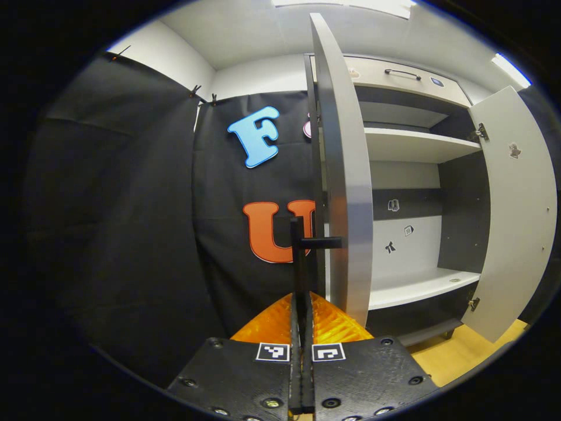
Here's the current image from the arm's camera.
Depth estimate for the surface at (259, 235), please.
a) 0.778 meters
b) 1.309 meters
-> a
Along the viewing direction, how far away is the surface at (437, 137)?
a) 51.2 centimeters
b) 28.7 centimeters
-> b
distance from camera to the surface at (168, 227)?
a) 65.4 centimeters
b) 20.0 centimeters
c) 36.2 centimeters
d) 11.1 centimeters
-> a
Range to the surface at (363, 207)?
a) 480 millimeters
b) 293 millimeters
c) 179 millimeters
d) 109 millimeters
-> d
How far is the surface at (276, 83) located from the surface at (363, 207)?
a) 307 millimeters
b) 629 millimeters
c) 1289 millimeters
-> c
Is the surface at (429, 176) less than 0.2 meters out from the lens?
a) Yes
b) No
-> b
